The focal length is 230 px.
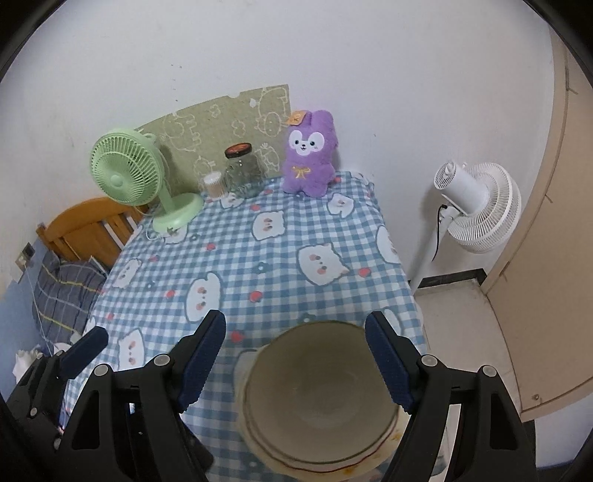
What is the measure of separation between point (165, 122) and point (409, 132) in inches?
28.00

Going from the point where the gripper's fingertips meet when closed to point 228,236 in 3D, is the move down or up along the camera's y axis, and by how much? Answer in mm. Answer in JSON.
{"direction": "up", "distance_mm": 77}

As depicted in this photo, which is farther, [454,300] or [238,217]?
[454,300]

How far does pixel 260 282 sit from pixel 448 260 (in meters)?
1.018

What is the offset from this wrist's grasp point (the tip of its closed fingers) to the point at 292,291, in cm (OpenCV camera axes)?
(-0.5, 2.7, 25.2)

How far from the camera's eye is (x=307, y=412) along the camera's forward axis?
0.535 ft

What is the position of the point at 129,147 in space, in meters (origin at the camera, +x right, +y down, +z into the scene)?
(-0.345, -0.224, 0.345)

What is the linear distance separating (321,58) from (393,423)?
2.192 ft

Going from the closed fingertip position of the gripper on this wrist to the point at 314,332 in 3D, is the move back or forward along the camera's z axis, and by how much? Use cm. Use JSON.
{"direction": "forward", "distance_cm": 6.6}

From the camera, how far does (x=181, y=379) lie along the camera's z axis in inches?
2.57

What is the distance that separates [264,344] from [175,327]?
171 mm

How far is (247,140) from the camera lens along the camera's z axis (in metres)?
0.571

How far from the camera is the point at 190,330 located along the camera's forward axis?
1.152 feet

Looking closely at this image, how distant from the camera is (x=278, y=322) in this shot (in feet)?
1.135

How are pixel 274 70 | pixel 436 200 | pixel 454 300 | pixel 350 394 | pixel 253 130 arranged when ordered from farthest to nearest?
pixel 454 300 > pixel 436 200 > pixel 253 130 > pixel 274 70 > pixel 350 394

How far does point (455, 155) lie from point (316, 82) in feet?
1.665

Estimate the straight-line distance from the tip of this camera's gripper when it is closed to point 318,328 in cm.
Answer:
7.6

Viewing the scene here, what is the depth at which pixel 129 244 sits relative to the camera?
55.3 cm

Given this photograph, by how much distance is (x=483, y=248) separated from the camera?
474 millimetres

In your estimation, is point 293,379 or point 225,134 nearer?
point 293,379

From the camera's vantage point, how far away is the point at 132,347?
1.080ft

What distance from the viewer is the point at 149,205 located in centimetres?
69.7

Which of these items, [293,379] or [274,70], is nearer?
[293,379]

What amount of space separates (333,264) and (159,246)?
44.0 cm

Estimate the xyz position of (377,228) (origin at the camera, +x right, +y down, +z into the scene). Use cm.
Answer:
(16.9, -5.3, 44.9)

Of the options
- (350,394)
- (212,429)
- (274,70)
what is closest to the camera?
(350,394)

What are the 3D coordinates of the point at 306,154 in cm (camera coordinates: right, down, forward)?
(2.7, -23.7, 50.5)
